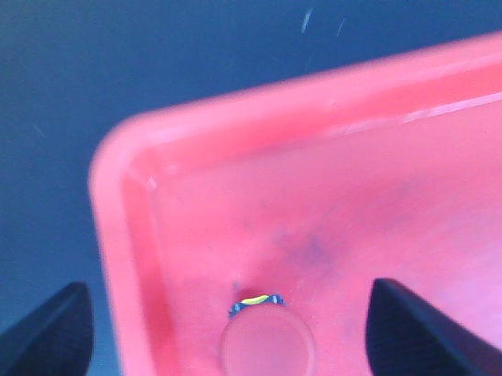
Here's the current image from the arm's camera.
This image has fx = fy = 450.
Left or right of the gripper: the red cap? right
How far up or down in the gripper frame must the TCP shift to be aligned with the red cap? 2.1 in down
Forward gap along the approach axis between gripper tips and the red cap? 1.7 in
